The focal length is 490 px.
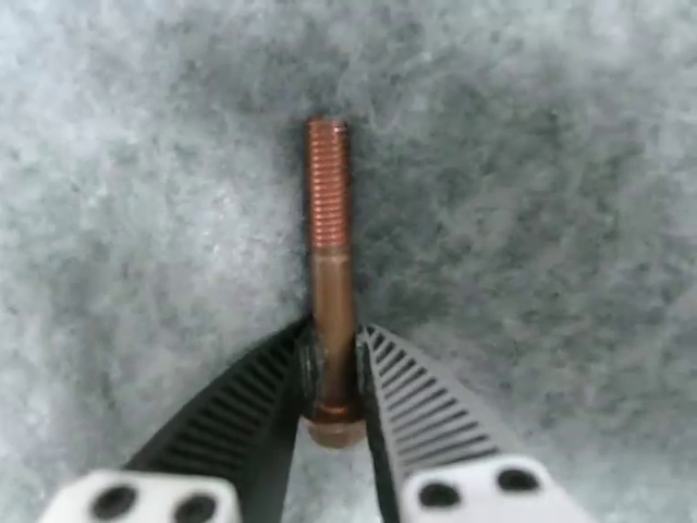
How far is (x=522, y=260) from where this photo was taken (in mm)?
102

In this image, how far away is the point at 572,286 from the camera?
10.3 cm

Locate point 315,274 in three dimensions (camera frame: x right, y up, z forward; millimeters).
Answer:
(-7, -2, 107)

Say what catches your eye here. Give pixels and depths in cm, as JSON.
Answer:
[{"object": "grey counter", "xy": [545, 218], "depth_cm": 9.9}, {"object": "copper bolt", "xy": [329, 251], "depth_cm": 10.4}]

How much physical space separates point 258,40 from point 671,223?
0.087m

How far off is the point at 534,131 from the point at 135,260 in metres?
0.089

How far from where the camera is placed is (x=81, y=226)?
11.1cm

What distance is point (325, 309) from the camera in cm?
10.9

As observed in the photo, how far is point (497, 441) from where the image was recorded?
0.083 meters

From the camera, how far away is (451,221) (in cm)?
10.0

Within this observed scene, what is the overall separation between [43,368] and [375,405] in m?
0.090

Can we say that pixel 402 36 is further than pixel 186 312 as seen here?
No

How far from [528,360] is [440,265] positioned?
3.0 centimetres

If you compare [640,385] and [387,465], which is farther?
[640,385]

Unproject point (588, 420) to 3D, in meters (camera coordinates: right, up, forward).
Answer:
(0.055, -0.036, 0.113)

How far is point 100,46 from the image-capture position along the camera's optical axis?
0.096 meters

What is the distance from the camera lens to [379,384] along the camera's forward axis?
99mm
